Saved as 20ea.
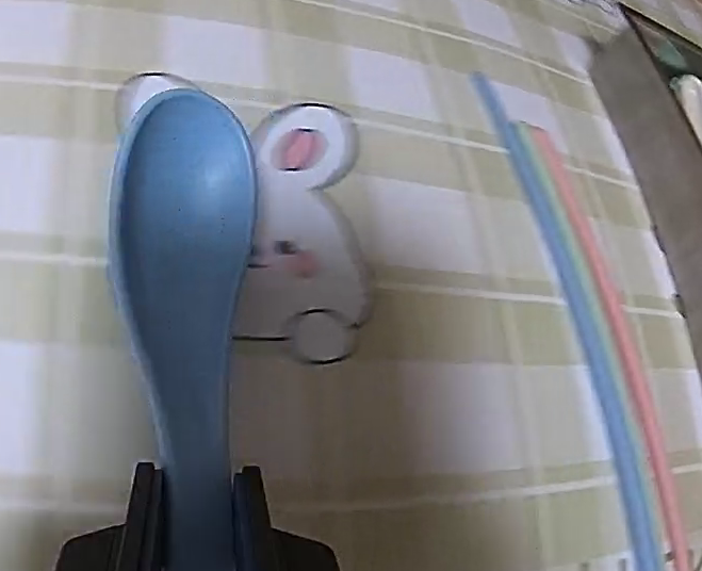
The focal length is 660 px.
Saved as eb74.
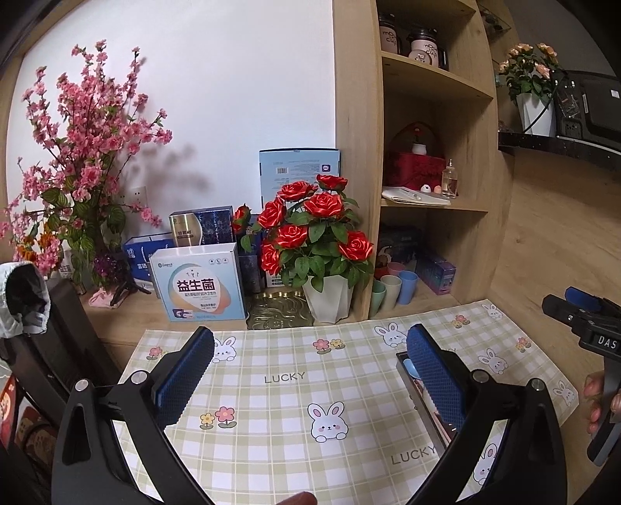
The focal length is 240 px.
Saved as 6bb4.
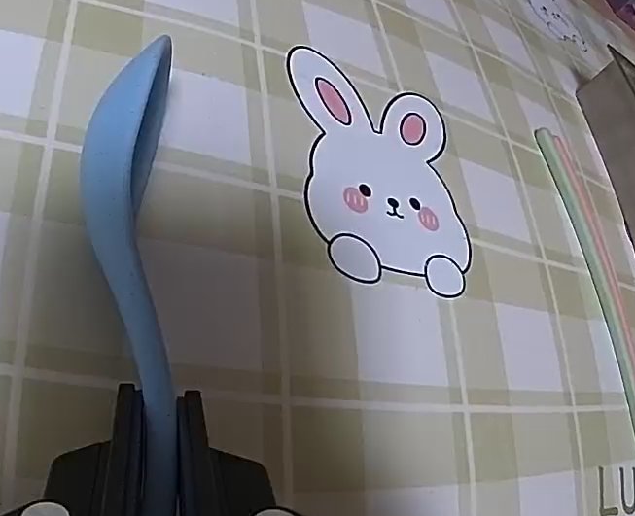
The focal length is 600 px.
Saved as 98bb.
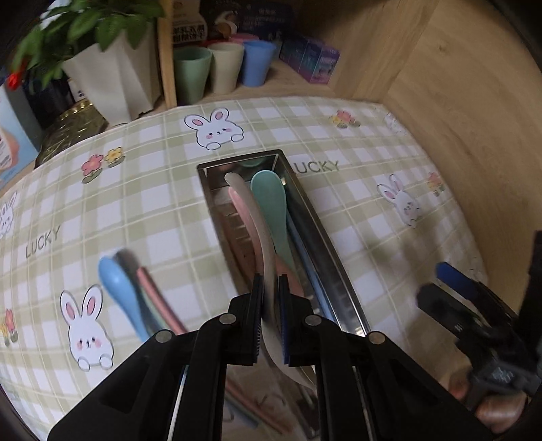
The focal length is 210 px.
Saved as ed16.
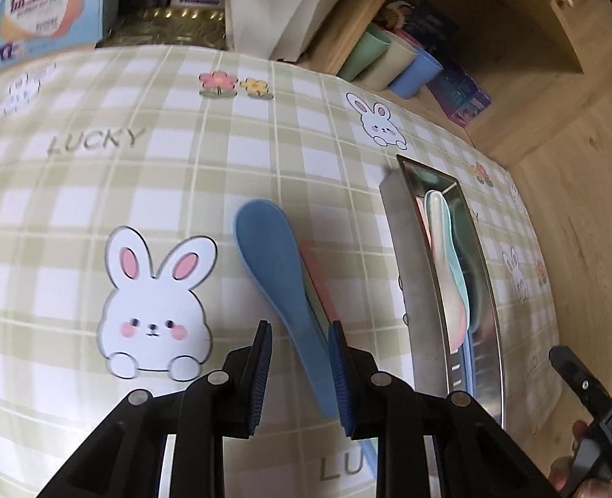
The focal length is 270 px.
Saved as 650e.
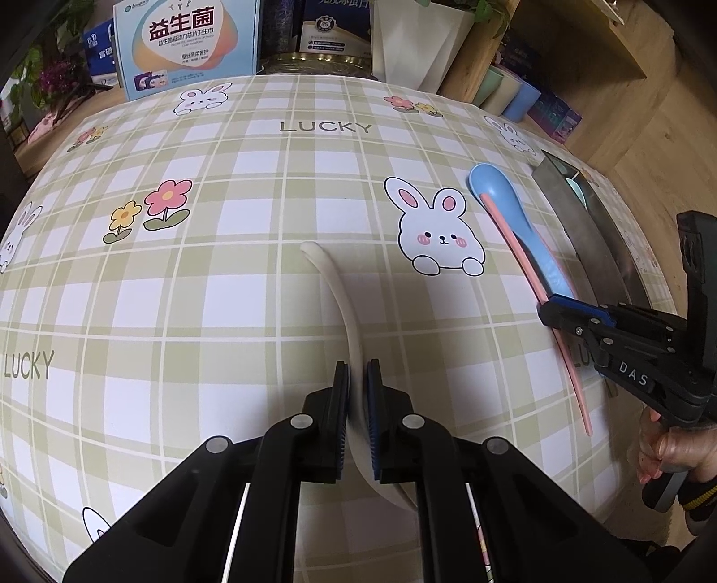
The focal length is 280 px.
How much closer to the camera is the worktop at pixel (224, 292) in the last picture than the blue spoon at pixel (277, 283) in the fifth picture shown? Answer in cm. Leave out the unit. 2.6
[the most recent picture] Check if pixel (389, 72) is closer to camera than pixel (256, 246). No
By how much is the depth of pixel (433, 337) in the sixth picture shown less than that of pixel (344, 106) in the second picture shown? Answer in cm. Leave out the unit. 49.9
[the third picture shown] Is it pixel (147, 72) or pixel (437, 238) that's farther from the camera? pixel (437, 238)
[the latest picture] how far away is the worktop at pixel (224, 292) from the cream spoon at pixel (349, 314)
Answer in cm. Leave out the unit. 7.1
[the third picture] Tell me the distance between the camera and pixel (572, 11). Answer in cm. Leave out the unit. 46.1
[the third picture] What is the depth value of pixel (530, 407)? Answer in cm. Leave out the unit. 20.0
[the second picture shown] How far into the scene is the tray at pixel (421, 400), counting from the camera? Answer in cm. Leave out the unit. 37.2
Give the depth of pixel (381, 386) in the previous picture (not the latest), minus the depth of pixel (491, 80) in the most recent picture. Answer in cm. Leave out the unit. -26.1
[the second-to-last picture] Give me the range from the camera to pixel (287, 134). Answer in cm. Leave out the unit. 23.3
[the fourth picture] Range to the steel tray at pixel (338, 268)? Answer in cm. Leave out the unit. 18.0
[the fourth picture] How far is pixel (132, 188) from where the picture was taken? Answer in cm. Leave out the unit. 21.5
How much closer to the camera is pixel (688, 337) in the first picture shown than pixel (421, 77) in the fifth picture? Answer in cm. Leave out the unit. 13.8
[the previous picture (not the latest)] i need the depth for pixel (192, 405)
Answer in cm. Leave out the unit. 6.3
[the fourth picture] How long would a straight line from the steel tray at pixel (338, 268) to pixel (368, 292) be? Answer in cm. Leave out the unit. 7.4
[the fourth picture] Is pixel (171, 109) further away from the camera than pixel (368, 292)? Yes
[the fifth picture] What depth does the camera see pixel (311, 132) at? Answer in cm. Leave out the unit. 24.7
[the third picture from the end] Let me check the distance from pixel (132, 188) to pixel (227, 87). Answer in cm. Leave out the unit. 28.7
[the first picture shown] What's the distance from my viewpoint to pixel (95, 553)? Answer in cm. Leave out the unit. 8.7
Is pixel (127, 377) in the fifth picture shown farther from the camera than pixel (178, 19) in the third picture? No
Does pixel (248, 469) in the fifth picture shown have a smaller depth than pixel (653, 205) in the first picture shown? Yes
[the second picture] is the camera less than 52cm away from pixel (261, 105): No
